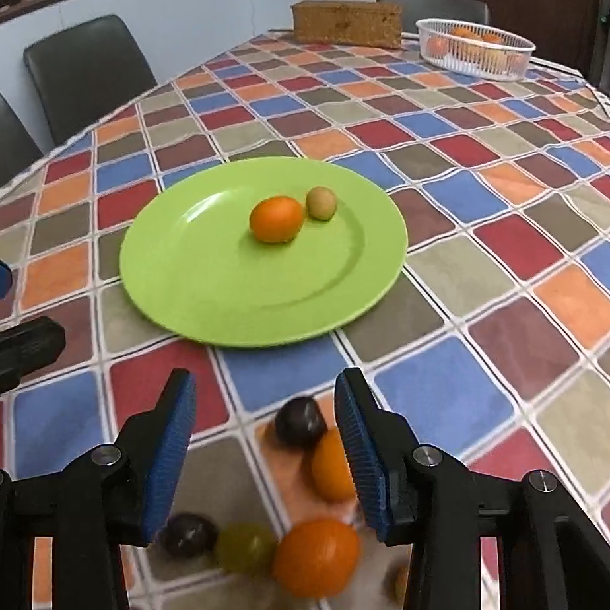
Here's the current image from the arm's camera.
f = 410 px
Which is larger in real life: the partly hidden orange fruit at (276, 220) or the dark fruit at (298, 423)? Return JSON. Answer: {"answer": "partly hidden orange fruit"}
Thinking about the partly hidden orange fruit at (276, 220), would the dark fruit at (298, 423) need to go farther away from the camera or closer to the camera to end up in the same spot? Return JSON. Answer: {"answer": "farther"}
Using the dark fruit at (298, 423) as the origin, is the white basket at (507, 59) up or down along the image's vertical axis? Return JSON. Answer: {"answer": "up"}
Compared with the white basket at (507, 59), is the green plate at (195, 271) closer to the camera or farther from it? Return JSON. Answer: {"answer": "closer"}
The dark fruit at (298, 423) remains still. In the picture, must the partly hidden orange fruit at (276, 220) travel down or up to get to it? Return JSON. Answer: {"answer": "down"}
With respect to the green plate at (195, 271), is the white basket at (507, 59) on the right or the left as seen in the photo? Return JSON. Answer: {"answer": "right"}
With the dark fruit at (298, 423) as the goal, is the required motion of the white basket at (507, 59) to the left or to the right in the image? Return JSON. Answer: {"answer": "left"}
